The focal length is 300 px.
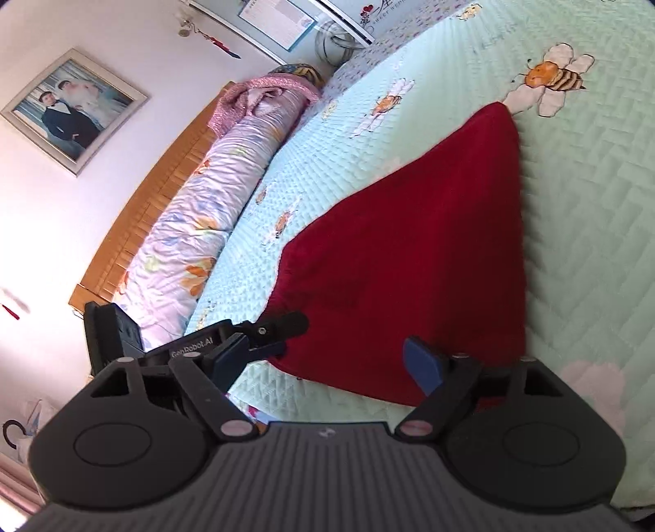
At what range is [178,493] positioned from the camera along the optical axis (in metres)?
0.036

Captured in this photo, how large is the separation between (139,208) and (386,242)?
148.7cm

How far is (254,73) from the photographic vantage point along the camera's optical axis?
203.0 centimetres

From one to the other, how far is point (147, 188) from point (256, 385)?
1.427 m

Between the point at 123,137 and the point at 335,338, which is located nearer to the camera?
the point at 335,338

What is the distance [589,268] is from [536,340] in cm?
5.2

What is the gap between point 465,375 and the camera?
7.9 centimetres

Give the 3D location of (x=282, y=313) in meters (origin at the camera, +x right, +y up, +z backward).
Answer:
(-0.054, -0.051, -0.339)

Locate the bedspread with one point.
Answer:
[593, 204]

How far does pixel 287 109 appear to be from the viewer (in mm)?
1316

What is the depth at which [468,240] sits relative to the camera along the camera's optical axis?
175 millimetres

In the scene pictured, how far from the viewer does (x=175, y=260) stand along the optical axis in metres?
0.938

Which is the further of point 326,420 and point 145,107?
point 145,107

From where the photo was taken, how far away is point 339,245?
307 millimetres

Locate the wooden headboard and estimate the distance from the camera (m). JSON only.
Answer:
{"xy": [134, 204], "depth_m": 1.299}

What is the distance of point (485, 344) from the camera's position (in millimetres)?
141

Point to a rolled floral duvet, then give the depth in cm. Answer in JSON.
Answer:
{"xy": [196, 212], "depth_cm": 101.8}

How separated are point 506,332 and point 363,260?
0.151m

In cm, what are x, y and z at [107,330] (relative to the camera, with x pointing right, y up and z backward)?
(-17.1, -4.8, -18.5)

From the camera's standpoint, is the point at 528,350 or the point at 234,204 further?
the point at 234,204
